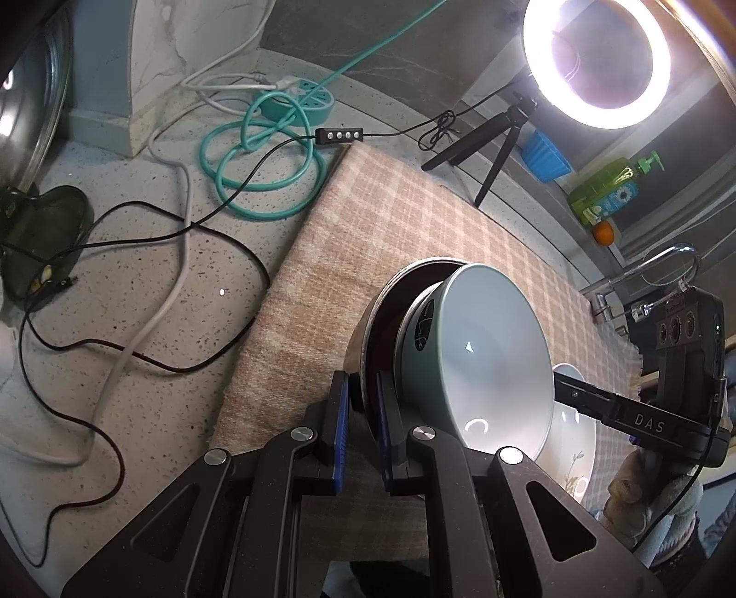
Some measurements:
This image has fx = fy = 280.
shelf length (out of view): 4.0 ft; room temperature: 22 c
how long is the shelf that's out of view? 4.0 ft
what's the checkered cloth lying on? the speckled countertop
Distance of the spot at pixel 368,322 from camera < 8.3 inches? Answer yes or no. Yes
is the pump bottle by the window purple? no, the pump bottle is green.
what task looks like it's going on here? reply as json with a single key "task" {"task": "handling stacked bowls with a gripper"}
